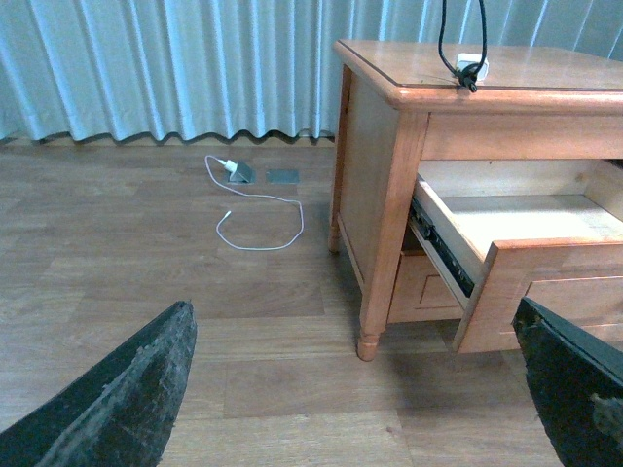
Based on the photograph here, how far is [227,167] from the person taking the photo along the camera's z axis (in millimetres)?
1389

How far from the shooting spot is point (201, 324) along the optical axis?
808mm

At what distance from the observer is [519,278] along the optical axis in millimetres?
361

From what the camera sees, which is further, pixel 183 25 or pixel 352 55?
pixel 183 25

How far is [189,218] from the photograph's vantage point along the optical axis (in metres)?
1.155

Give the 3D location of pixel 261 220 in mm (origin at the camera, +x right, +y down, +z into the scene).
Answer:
(-148, -56, 1161)

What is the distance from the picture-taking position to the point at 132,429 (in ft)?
0.246

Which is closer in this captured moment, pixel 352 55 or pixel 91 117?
pixel 352 55

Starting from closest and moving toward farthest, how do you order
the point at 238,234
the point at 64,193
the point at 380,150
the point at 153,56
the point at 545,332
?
the point at 545,332
the point at 380,150
the point at 238,234
the point at 64,193
the point at 153,56

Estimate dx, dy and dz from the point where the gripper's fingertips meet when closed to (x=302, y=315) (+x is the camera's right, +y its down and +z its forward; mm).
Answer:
(-28, 144, 737)

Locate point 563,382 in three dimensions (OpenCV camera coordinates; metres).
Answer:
(0.053, 0.030, 0.081)

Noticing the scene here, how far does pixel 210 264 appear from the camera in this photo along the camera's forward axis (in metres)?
0.977

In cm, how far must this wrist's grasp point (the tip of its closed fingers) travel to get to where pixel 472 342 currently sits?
36.5

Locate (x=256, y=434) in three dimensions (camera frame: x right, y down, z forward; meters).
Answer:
(-0.087, 0.311, 0.615)

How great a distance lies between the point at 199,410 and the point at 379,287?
363mm

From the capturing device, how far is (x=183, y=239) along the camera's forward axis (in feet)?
3.484

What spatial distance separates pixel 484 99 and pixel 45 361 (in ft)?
2.767

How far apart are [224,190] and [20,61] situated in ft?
2.995

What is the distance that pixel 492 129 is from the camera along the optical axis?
18.91 inches

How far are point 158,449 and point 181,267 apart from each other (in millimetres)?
926

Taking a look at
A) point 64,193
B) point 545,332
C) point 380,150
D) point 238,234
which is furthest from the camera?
point 64,193

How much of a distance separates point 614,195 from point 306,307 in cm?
59.9

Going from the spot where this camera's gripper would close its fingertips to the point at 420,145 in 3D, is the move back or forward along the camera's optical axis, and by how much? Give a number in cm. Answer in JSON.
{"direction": "forward", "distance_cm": 37.6}

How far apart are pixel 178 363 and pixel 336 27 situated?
159.7 cm

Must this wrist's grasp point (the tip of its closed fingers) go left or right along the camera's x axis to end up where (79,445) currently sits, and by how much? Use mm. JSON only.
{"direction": "left", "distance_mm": 46}

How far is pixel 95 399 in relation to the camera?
6.6cm

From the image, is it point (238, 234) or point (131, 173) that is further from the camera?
point (131, 173)
